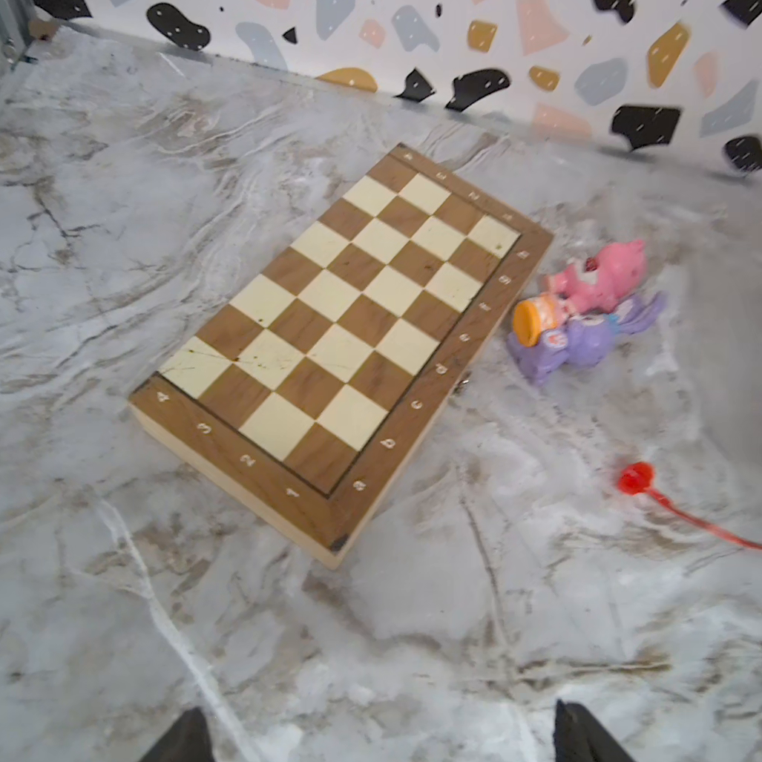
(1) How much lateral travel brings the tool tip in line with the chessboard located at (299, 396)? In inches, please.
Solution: left 1.7 inches
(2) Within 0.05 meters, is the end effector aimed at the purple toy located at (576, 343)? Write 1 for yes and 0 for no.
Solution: 0
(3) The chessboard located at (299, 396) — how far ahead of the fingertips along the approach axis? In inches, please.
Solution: 6.6 inches
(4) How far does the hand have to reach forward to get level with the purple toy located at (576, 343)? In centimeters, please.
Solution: 21.3 centimeters
